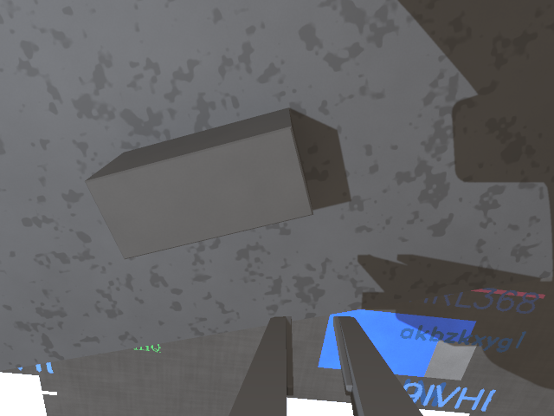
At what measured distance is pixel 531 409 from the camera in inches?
11.93

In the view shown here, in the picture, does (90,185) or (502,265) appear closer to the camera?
(90,185)

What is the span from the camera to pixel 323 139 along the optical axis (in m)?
0.210

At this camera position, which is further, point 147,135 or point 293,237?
point 293,237

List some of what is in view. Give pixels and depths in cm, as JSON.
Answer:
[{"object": "box", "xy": [203, 185], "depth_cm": 16.9}]

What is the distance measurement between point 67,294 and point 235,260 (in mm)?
120

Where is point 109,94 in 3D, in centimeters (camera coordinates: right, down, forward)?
(-9.0, -6.1, 20.0)

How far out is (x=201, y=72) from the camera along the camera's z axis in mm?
195

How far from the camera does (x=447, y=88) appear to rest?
0.650ft

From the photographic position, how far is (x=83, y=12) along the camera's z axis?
0.603 ft

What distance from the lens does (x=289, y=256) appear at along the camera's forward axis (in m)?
0.242

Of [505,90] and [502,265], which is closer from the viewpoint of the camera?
[505,90]

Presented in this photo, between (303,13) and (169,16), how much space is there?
66mm

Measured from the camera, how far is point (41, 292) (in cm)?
25.4

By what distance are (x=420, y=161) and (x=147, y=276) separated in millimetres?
187

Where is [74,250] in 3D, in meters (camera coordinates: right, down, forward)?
(-0.131, 0.027, 0.240)

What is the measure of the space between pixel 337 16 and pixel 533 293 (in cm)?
22.3

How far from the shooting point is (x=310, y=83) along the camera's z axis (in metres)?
0.197
